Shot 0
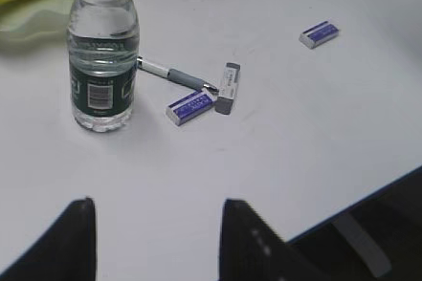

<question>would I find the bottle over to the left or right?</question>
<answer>left</answer>
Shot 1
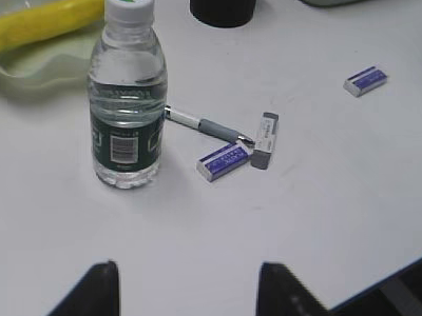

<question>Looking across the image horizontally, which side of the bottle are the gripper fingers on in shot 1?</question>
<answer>right</answer>
